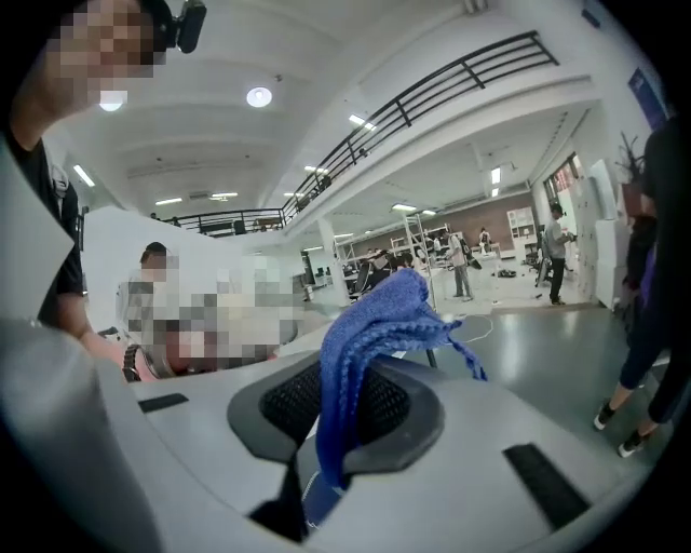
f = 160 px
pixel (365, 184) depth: 109.7 in
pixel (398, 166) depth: 87.4 in
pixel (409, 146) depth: 77.9 in
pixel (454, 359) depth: 51.7 in
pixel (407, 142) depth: 75.8 in
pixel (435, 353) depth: 58.5 in
